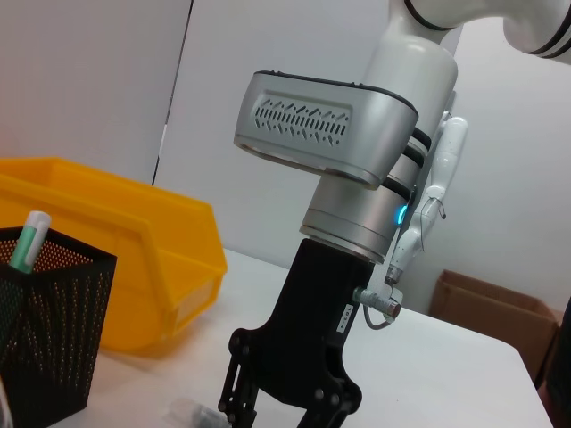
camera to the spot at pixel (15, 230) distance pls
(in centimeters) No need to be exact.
Approximately 37 centimeters
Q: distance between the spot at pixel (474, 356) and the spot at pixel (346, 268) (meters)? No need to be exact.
Approximately 0.43 meters
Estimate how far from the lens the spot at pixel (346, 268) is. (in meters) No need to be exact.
Approximately 0.33 meters
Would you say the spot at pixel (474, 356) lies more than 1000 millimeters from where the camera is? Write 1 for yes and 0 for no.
0
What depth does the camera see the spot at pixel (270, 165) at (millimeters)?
Approximately 864 millimeters
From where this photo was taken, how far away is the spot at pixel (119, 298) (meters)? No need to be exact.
Approximately 0.45 meters
